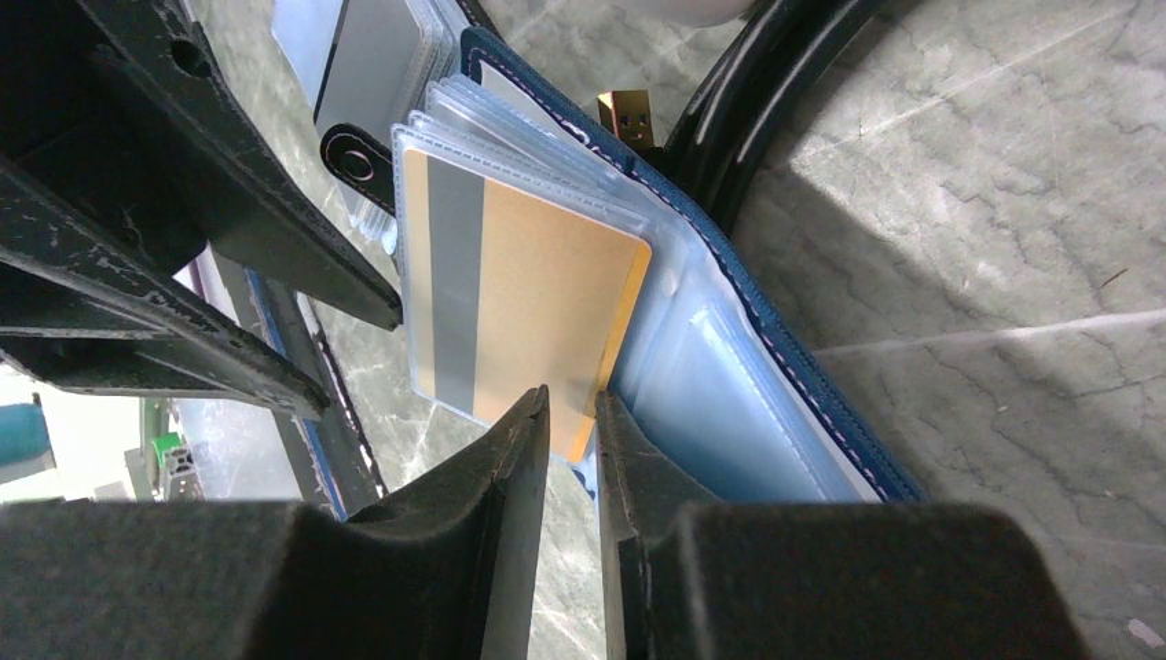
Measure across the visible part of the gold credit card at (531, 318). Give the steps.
Real size ≈ 5.5 cm
Opposite edges: (405, 268), (616, 353)
Size in pixels = sqrt((616 - 405)^2 + (353 - 268)^2) = 227 px
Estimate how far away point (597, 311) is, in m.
0.128
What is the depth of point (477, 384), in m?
0.165
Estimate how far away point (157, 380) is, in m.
0.156
